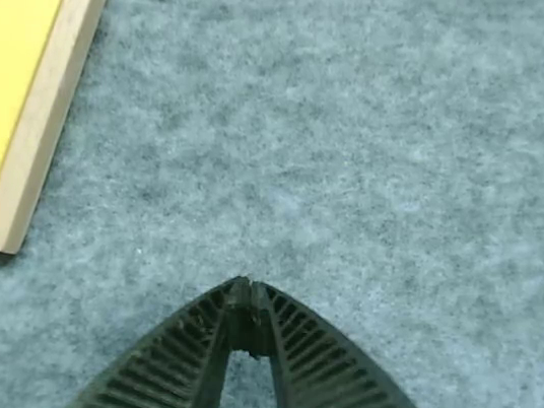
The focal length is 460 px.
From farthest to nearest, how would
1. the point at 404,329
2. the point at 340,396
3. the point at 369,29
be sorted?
the point at 369,29
the point at 404,329
the point at 340,396

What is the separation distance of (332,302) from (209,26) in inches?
4.06

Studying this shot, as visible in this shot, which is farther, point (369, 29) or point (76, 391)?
point (369, 29)

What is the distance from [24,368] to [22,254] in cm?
3.5

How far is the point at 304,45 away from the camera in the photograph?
15.8 cm

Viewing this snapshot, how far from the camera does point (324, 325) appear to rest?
10.3 centimetres

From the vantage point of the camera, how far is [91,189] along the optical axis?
0.151 m

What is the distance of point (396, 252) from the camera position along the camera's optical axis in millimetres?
141

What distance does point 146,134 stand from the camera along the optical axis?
0.154m

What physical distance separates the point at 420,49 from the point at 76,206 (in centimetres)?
12.6

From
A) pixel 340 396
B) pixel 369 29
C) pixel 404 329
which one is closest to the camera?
pixel 340 396

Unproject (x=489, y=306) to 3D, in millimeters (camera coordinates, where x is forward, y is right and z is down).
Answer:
(136, 65, 30)

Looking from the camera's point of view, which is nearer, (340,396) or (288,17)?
(340,396)

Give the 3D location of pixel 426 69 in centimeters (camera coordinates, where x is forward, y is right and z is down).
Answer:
(15.3, 5.2, -4.5)

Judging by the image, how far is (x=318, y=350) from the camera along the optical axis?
9.7cm

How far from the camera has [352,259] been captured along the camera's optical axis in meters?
0.141

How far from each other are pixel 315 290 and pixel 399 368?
1.30 inches

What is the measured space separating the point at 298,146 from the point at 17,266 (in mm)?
97

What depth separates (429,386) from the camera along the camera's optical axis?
13.2cm

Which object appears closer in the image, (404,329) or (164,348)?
(164,348)

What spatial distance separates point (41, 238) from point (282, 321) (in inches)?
3.44

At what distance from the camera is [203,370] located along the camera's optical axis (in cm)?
9.2

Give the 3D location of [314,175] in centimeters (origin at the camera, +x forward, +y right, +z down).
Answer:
(14.7, 1.4, -0.9)
